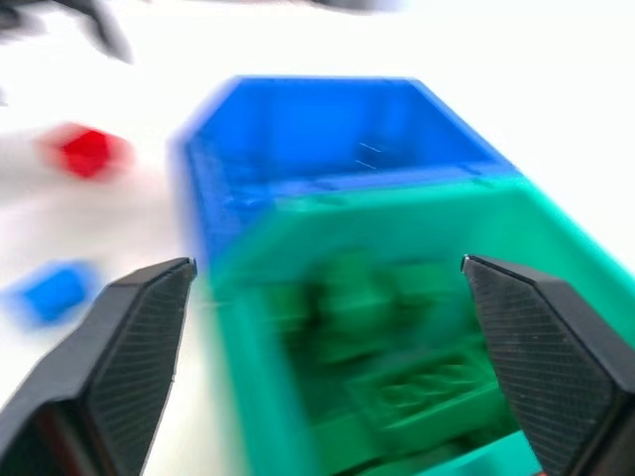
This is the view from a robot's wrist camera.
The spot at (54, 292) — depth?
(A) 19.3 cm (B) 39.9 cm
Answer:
A
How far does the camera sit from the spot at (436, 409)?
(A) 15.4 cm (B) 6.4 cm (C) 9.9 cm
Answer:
A
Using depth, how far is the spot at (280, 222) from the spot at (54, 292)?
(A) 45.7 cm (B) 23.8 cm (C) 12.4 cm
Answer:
C
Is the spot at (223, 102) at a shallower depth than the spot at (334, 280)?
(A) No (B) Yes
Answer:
A
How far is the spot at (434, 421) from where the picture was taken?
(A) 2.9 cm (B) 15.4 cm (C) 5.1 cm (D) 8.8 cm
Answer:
B
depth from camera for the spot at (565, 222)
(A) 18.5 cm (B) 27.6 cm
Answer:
A
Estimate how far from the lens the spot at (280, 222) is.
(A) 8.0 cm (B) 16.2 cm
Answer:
B
